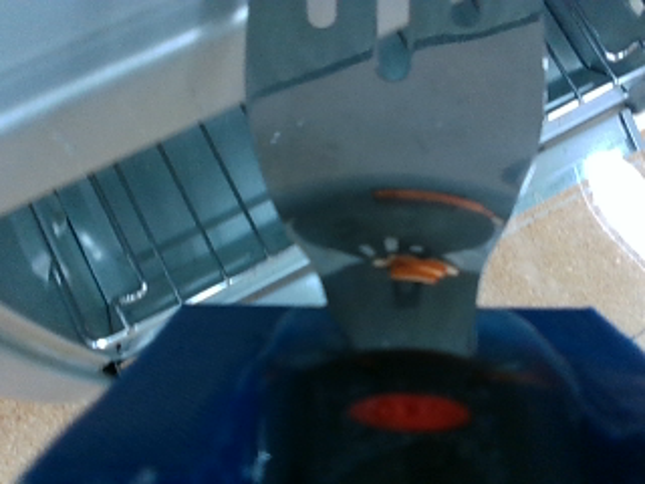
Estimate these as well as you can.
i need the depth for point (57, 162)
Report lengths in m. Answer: 0.134 meters
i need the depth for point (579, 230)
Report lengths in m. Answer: 0.386 meters
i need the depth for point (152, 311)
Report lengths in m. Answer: 0.233 meters
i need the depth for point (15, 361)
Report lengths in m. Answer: 0.186 meters
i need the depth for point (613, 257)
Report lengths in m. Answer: 0.384 meters
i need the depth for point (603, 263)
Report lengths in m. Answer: 0.383 meters
